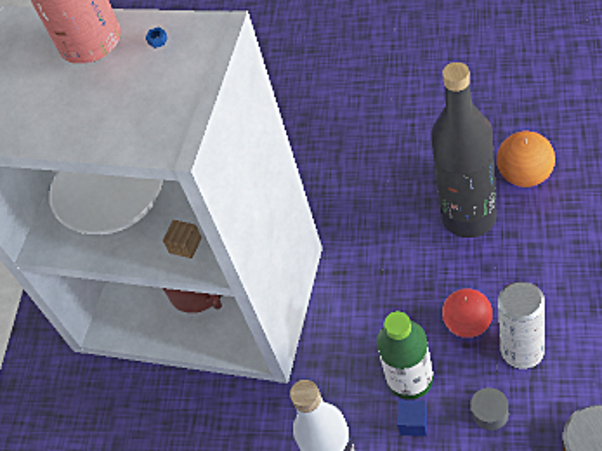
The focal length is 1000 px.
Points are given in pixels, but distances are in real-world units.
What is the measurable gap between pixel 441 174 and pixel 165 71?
1.426 ft

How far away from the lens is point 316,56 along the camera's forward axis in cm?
164.4

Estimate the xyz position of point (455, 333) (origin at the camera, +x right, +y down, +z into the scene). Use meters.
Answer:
(0.197, 0.138, 1.298)

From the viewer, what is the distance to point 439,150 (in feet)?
4.127

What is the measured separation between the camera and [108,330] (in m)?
1.402

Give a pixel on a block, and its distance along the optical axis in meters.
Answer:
(412, 418), 1.235 meters

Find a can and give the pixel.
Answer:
(601, 443)

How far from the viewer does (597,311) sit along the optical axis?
4.279 feet

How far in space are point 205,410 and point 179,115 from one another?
0.491 metres

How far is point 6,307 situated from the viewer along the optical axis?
2.600 metres

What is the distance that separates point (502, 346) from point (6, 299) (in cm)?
169.8

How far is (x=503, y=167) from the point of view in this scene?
1394 millimetres

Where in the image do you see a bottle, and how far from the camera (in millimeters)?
[325,441], 1110 millimeters

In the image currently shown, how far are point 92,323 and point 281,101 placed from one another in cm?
46.9

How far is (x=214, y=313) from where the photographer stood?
4.548ft

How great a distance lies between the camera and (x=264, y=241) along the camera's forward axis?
1177mm

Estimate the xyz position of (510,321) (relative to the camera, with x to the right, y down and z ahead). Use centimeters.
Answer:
(24.4, 11.2, 118.3)
